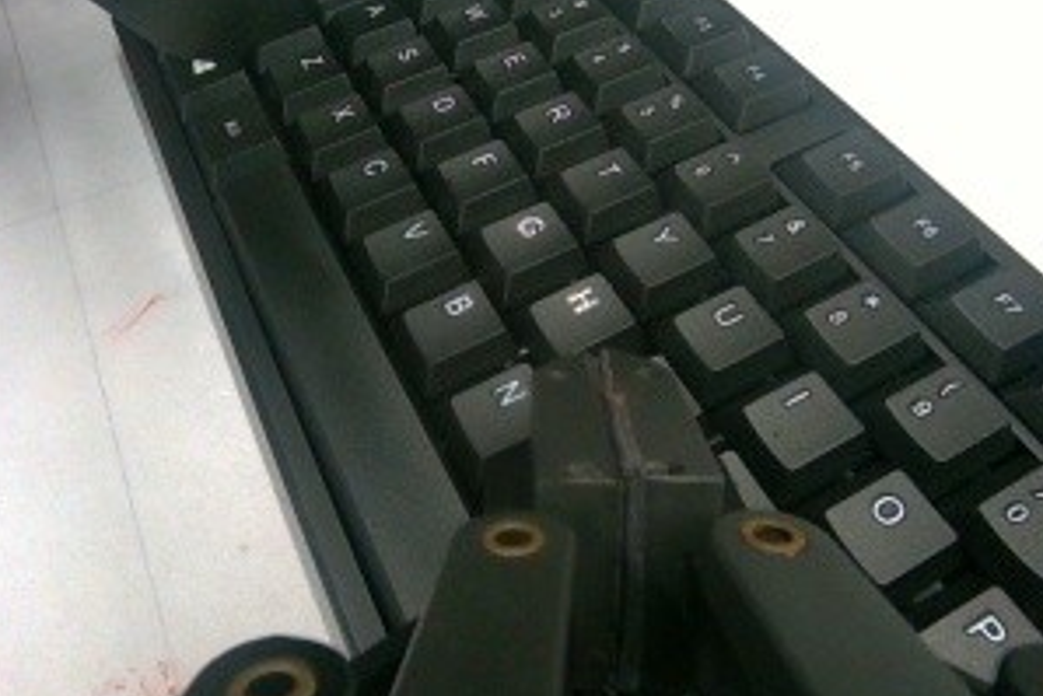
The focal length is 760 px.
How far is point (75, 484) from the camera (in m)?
0.136
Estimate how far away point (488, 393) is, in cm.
12.0
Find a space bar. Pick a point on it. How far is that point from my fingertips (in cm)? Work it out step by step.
Where the fingertips would meet: at (587, 417), depth ≈ 11.2 cm
Space bar: at (397, 501), depth ≈ 11.3 cm
Ahead = object depth - fingertip depth = 11.3 - 11.2 = 0.1 cm
Right of the fingertips ≈ -2.8 cm
Down from the fingertips ≈ 1.3 cm
Straight-line distance = √(ahead² + right² + down²) = √(0.1² + (-2.8)² + 1.3²) = 3.1 cm
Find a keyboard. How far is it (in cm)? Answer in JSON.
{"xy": [516, 169], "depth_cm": 14.4}
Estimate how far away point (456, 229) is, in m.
0.142
